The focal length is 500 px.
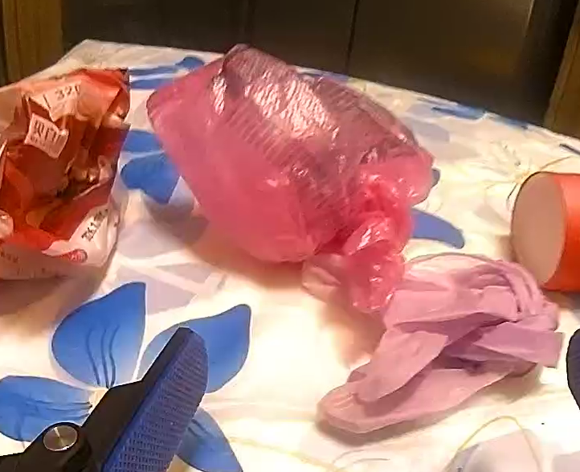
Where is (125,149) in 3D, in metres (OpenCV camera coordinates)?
(-0.097, -0.048, 0.276)

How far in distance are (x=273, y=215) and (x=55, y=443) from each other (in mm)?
121

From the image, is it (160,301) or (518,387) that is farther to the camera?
(160,301)

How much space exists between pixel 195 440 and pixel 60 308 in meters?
0.08

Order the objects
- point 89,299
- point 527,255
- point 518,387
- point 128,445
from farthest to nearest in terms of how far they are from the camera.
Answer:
point 527,255
point 89,299
point 518,387
point 128,445

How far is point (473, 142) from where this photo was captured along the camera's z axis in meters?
0.32

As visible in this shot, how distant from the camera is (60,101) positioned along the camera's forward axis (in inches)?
5.89

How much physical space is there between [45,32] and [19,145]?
0.94 metres

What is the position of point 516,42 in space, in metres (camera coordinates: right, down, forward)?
(0.350, -0.308, 0.684)

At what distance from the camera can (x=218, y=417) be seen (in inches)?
5.88

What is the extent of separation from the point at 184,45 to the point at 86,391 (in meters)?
1.18

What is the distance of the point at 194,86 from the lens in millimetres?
190

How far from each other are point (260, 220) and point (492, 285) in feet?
0.29

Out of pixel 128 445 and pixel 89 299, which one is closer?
pixel 128 445

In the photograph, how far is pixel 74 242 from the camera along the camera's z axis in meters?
0.17

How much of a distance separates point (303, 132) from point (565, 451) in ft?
0.49

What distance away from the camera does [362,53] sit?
929 millimetres

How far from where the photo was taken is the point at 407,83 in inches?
34.55

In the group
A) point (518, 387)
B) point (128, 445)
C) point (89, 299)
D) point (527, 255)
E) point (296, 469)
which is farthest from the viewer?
point (527, 255)

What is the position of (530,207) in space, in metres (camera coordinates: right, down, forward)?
(0.107, -0.012, 0.205)

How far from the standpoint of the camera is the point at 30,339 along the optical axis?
6.40 inches

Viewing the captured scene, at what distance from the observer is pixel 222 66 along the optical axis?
0.19 meters

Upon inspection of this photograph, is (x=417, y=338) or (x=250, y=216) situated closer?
(x=417, y=338)
